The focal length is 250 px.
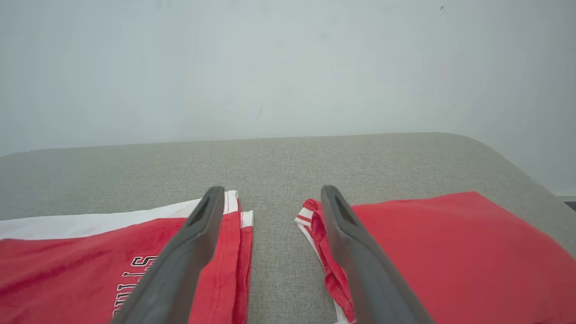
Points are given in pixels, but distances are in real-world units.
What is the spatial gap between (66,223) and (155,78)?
1.363 feet

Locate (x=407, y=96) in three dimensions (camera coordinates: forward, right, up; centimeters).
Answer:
(56.3, 27.2, 14.8)

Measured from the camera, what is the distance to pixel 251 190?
1.001 ft

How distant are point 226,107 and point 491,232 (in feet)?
1.765

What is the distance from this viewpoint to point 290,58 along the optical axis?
1.742ft

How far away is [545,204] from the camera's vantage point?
0.292 metres

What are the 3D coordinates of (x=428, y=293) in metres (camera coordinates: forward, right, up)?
(0.164, 0.095, -0.090)

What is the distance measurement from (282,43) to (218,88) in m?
0.175

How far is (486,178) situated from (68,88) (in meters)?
0.880

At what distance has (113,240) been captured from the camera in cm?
22.5

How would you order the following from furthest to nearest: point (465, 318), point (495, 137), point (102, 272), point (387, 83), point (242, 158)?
point (495, 137) → point (387, 83) → point (242, 158) → point (102, 272) → point (465, 318)

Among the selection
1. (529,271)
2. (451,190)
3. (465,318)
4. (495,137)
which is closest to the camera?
(465,318)

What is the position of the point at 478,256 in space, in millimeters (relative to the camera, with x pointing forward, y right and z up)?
(186, 146, -72)

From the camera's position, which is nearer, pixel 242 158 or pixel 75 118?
pixel 242 158

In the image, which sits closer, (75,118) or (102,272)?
(102,272)

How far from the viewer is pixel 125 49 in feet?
1.739

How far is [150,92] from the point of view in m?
0.578

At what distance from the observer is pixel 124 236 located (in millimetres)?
228

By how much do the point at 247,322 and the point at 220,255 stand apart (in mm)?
57

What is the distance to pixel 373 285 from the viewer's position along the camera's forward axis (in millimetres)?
63

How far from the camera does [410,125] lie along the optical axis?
0.599 meters

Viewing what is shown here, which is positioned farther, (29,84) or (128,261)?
(29,84)

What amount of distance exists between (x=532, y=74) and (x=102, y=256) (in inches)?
32.24
